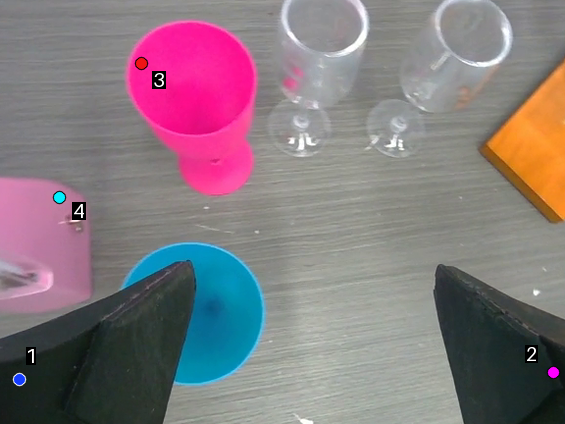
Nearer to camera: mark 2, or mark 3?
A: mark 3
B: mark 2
B
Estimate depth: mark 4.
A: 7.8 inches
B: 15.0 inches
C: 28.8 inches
B
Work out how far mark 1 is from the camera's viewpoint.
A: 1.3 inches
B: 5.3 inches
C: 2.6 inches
C
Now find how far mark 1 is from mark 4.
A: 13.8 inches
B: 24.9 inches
A
